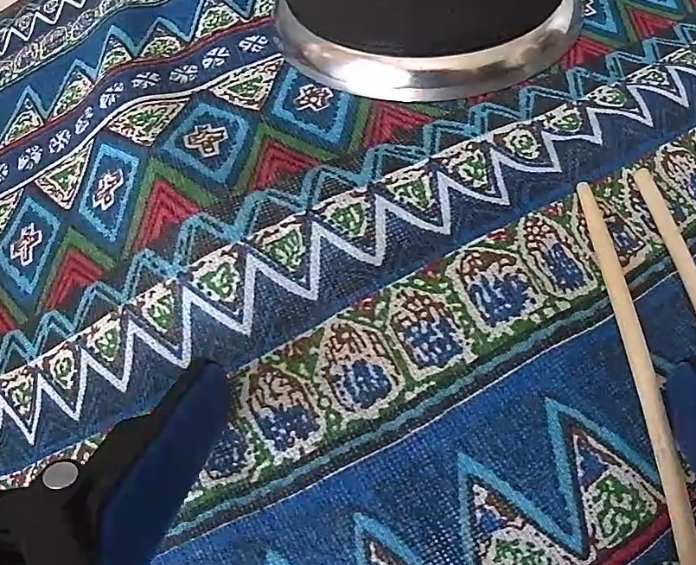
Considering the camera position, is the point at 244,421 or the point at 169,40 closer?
the point at 244,421

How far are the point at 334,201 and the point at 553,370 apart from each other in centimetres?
7.2

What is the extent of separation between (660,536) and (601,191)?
0.300 feet

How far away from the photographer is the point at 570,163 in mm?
137

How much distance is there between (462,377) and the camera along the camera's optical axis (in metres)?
0.12

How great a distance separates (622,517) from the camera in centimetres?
9.6

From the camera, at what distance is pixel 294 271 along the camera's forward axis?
0.444 feet

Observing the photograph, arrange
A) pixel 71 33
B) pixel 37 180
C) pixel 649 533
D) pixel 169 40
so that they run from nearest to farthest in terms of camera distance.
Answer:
pixel 649 533 → pixel 37 180 → pixel 169 40 → pixel 71 33

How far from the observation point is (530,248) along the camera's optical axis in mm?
127

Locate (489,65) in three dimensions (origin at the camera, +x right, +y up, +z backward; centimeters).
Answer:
(4.3, 6.7, -15.1)

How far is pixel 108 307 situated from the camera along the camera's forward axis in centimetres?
14.0

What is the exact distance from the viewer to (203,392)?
0.358 feet

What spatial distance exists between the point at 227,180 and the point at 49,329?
0.07 metres

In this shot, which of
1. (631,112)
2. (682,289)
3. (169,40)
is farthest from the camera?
(169,40)

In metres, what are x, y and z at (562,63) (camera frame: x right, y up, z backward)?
(0.070, 0.073, -0.156)

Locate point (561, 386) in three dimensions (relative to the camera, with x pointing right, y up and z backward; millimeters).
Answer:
(47, -24, -112)

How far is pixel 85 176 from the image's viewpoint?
16.4cm

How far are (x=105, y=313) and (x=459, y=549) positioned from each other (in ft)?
0.35

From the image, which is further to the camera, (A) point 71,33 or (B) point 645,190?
(A) point 71,33

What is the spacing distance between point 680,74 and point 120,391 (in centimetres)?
19.8

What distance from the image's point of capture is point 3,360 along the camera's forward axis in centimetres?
13.8

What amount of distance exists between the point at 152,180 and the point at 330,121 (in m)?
0.06

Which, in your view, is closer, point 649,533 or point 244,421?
point 649,533
